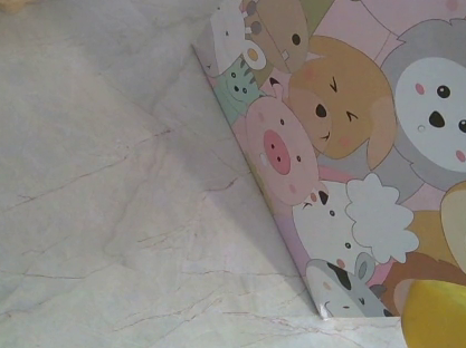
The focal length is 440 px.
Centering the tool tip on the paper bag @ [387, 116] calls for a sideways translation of 94 millimeters right.
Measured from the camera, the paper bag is 198 millimeters away.
